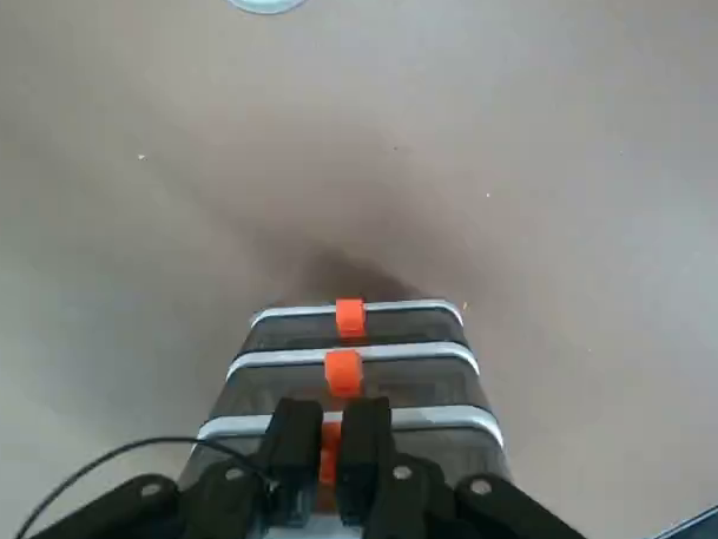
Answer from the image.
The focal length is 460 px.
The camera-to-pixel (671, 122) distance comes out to 23 cm.
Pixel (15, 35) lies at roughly 23 cm from the camera.
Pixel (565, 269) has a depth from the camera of 27 cm.
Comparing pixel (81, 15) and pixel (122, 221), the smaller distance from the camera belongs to pixel (81, 15).
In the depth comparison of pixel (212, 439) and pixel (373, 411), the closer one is pixel (373, 411).
